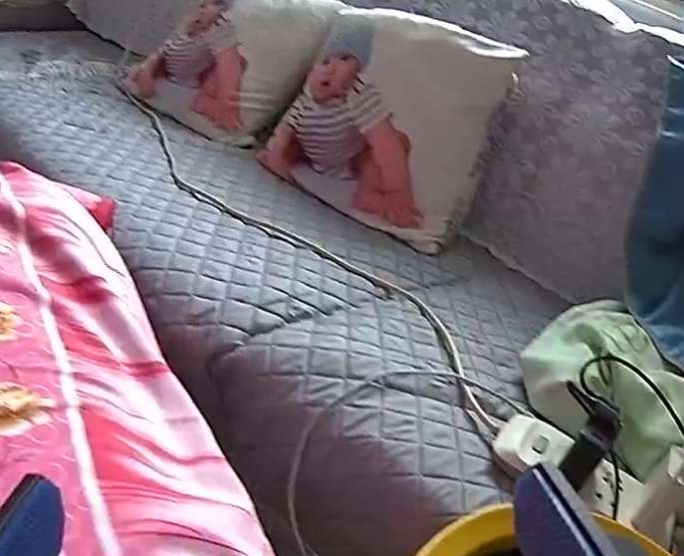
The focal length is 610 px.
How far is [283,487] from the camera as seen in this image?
1.756 feet

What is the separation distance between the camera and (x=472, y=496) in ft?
1.592

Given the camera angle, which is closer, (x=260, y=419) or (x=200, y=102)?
(x=260, y=419)

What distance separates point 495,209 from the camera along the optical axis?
3.400ft

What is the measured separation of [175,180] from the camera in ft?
2.927

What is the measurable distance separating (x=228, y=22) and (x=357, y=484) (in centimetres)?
101.1

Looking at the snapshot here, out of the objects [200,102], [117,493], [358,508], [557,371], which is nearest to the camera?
[117,493]

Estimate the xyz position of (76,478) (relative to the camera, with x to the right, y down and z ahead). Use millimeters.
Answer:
(-117, 89, 243)

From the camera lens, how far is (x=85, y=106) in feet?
3.686

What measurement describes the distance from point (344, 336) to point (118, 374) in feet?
1.056

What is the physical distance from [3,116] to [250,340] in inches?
29.02

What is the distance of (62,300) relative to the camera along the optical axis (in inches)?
14.65

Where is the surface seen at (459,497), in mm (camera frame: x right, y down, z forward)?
(100, 181, 482)

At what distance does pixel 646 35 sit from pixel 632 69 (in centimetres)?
7.4

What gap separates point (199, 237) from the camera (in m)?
0.751

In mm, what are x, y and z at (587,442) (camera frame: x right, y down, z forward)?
(205, 132, 465)

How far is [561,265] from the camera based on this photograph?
969mm

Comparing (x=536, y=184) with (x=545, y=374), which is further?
(x=536, y=184)

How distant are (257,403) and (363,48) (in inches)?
27.72

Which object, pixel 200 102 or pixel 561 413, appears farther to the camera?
pixel 200 102

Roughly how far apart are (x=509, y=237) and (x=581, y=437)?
59.9 cm

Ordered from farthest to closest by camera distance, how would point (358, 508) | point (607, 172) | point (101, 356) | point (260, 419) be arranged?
point (607, 172), point (260, 419), point (358, 508), point (101, 356)

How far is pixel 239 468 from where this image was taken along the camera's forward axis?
0.575 m
